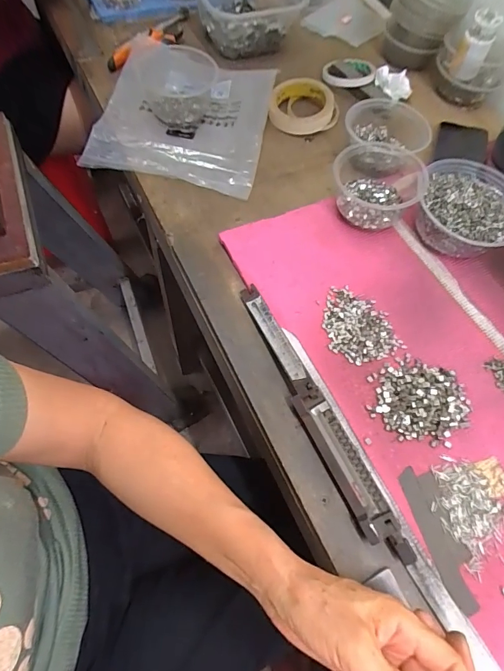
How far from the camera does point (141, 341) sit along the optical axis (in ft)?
3.390

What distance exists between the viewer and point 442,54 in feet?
2.119

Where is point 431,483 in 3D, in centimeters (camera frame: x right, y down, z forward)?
(17.4, 14.4, 38.8)

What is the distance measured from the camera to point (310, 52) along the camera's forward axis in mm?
717

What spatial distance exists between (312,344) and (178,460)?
0.194 meters

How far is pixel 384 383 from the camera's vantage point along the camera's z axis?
1.397 feet

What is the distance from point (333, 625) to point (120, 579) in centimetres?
29.0

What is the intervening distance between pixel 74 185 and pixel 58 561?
1002mm

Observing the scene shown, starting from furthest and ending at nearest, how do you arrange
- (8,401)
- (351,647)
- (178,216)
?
(178,216), (8,401), (351,647)

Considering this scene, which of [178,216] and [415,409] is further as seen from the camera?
[178,216]

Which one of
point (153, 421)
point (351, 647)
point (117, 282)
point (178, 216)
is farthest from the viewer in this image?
point (117, 282)

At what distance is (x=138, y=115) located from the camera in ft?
1.959

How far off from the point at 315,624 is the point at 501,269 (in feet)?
1.496

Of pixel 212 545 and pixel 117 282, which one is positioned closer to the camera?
pixel 212 545

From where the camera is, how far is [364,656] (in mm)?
237

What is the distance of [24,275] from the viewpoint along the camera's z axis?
0.538 meters

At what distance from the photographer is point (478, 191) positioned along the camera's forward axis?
0.485 metres

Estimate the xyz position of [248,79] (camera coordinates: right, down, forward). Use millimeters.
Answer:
(-5, -391, 610)

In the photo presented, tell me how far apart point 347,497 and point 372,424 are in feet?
0.253

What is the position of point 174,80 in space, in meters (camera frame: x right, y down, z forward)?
(-0.120, -0.397, 0.622)

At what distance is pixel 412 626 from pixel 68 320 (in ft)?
1.985

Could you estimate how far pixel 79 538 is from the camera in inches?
16.51

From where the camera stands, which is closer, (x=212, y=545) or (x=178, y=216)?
(x=212, y=545)
